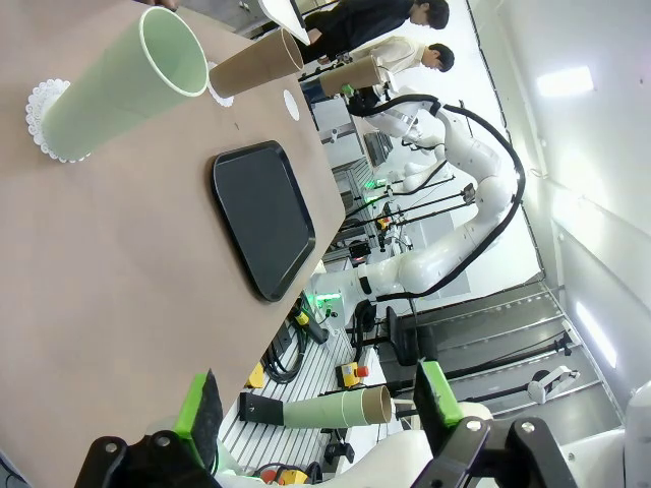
How far from the camera would you say the mint cup at (123, 85) is? No need to be exact.
23 cm.
Is it the spot at (479, 38) or the spot at (640, 300) that's farther from the camera?
The spot at (479, 38).
Between the spot at (533, 370) and the mint cup at (123, 85), how far is it? No need to be exact.
359 cm.
Tell me how far into the scene the spot at (104, 15) sits, measured from the camera. No need to be exact.
36 cm.
Give the depth of the spot at (245, 135) relative to the camera. No need to be exact.
69 cm.
What distance separates the spot at (248, 359) from the camera? No need to be exact.
51 cm.
